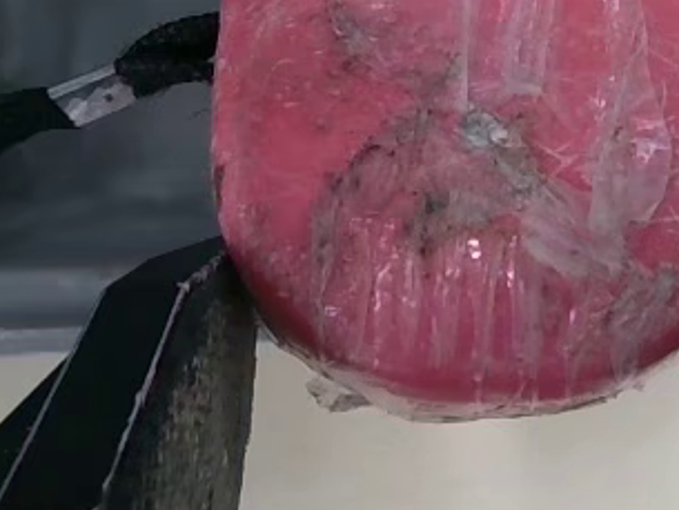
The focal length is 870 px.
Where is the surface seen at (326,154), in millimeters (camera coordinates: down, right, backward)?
(-10, -1, -87)

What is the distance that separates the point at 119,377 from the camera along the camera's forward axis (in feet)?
0.226

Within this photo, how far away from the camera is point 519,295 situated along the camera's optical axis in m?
0.082

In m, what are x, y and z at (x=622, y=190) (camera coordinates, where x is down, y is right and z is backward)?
(-0.006, 0.028, -0.083)

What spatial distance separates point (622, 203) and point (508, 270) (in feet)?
0.044

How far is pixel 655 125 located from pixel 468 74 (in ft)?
0.064

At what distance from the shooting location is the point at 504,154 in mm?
84

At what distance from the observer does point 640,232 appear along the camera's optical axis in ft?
0.272

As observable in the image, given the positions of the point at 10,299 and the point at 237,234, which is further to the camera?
the point at 10,299

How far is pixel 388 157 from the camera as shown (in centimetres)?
8.6

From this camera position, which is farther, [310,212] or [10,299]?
[10,299]

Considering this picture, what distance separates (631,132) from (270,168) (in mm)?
36

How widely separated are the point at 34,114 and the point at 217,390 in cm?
4.5

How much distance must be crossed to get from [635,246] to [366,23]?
1.41 inches

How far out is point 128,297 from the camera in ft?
0.263

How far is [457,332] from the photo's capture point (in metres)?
0.081

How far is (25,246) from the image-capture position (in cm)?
11.2

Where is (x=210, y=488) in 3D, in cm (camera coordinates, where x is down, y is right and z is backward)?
(2.1, -1.2, -8.2)

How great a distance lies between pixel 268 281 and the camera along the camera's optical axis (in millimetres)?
86
